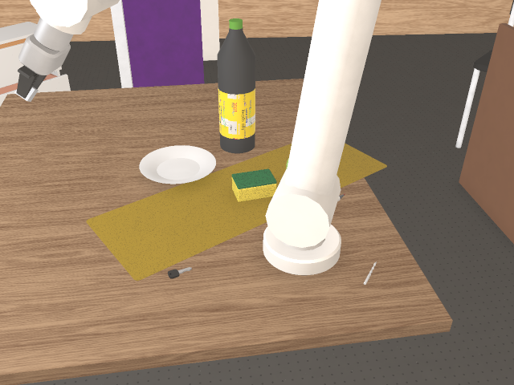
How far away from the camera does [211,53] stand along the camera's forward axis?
3.87 metres

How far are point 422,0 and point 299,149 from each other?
400.0 cm

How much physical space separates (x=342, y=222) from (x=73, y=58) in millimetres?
3389

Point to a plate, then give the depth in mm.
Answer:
[177, 164], 1248 mm

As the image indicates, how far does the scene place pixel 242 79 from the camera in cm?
120.2

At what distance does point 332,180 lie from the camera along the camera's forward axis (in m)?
0.88

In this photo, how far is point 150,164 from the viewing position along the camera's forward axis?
1236 millimetres

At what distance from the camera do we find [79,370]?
783mm

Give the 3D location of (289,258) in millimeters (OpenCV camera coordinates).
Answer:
(57, 115, 923)

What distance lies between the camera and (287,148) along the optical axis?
1.33m

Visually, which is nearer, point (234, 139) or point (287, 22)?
point (234, 139)

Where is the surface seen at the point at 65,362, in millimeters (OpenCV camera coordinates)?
(-281, 249, 779)

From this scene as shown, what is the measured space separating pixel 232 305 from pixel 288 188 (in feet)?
0.70

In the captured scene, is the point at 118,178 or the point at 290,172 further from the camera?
the point at 118,178

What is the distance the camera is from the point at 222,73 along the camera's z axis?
120.5cm

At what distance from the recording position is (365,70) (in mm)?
3762

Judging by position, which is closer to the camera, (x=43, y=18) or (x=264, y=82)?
(x=43, y=18)

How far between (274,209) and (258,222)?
0.18 meters
